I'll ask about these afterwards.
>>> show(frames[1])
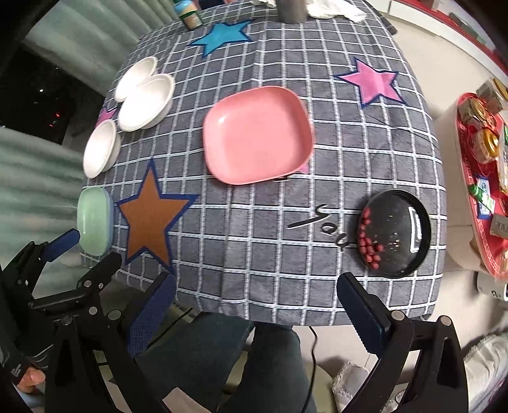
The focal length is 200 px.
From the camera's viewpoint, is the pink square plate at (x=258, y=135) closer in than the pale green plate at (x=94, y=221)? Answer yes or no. Yes.
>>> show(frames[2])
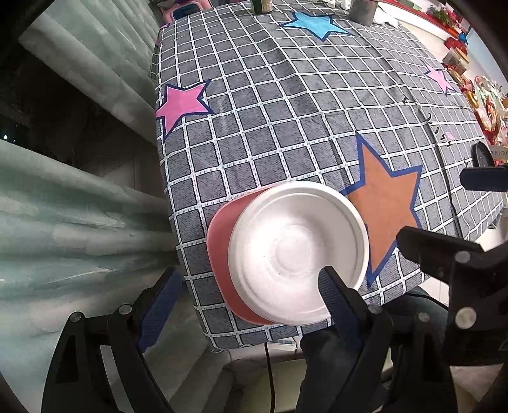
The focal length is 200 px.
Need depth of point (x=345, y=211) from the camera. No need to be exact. About 182 mm.
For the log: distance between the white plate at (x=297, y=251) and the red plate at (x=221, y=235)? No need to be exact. About 84 mm.
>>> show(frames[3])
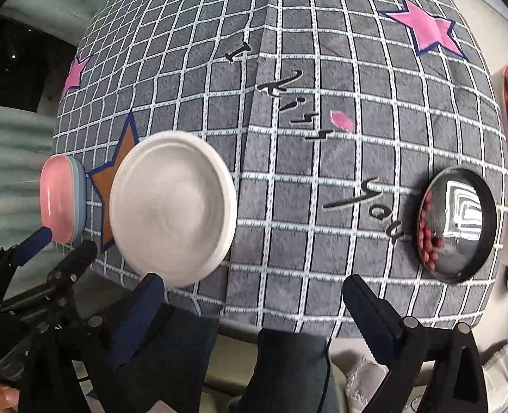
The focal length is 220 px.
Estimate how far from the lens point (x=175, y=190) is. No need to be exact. About 206 mm.
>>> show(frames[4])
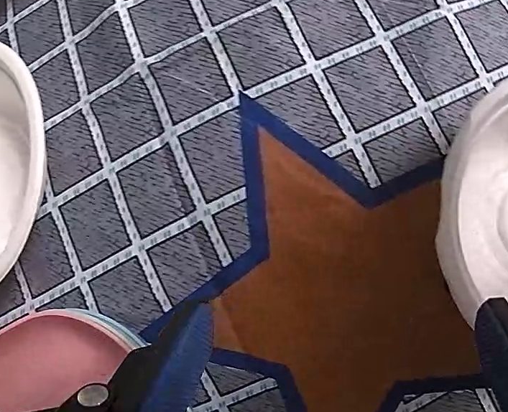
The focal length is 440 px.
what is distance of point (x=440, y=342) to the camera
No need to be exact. About 193 mm.
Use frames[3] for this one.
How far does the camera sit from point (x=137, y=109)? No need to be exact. About 228 mm.
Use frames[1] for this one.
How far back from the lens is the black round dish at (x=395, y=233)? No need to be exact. About 202 mm.
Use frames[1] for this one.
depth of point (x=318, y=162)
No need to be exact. About 238 mm.
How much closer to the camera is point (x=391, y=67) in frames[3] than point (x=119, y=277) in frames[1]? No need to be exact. 140 mm.
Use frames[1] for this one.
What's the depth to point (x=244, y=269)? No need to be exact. About 243 mm.
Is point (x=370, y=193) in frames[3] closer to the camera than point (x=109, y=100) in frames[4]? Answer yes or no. Yes.
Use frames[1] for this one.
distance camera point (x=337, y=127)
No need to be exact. About 235 mm.
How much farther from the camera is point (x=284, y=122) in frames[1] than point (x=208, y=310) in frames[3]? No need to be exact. 46 mm.
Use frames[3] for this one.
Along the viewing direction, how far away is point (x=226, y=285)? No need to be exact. About 201 mm.
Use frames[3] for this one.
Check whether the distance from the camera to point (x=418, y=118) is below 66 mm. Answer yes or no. No.
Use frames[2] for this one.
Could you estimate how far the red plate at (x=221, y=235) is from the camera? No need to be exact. About 205 mm.
